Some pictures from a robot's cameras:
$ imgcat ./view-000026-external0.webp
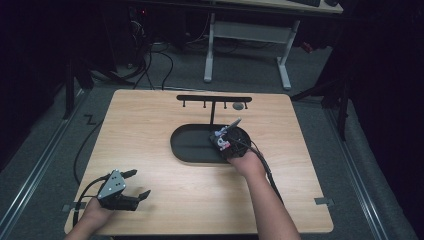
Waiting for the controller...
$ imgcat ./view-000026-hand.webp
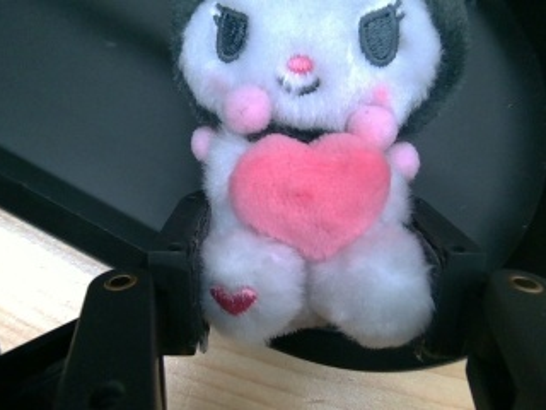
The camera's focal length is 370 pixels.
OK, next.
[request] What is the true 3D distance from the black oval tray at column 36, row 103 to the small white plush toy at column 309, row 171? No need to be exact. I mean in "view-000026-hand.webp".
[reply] 4 inches
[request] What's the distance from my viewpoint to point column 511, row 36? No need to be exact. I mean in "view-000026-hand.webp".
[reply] 5 inches
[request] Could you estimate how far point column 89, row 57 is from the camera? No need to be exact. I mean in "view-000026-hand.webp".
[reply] 5 inches
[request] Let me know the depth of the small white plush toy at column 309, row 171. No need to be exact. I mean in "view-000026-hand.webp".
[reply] 3 inches
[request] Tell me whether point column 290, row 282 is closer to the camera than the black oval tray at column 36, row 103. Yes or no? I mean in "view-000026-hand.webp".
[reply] yes
